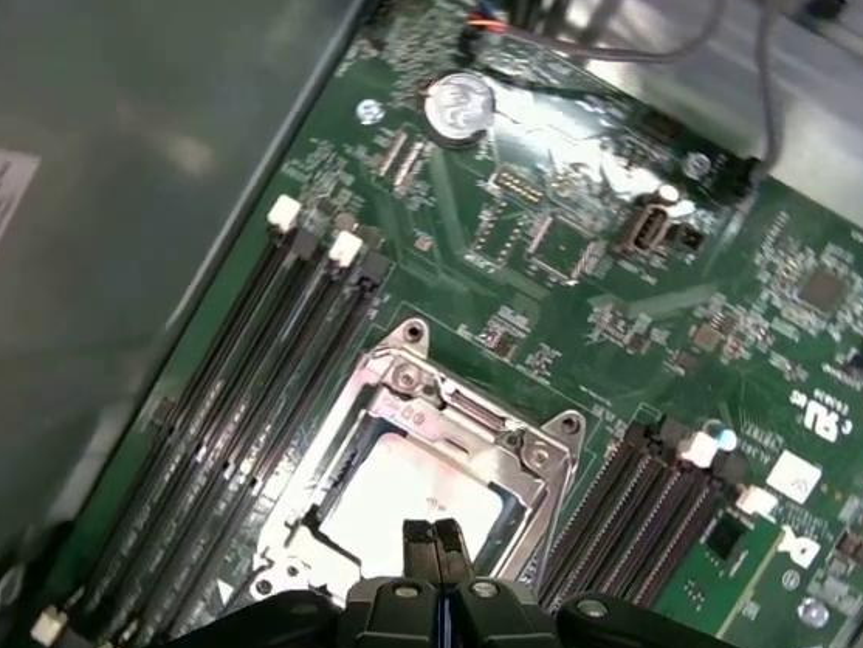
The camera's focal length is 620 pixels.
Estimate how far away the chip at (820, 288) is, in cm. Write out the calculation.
Actual size ≈ 1.2 cm
Edge pixels: (806, 281), (841, 299)
Size in pixels = √((841 - 806)² + (299 - 281)²) = 39 px
Depth = focal length × actual size / size in pixels = 620 × 1.2 / 39 = 19.1 cm
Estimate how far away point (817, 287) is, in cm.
18.5
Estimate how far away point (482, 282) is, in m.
0.19
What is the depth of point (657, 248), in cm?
18.7
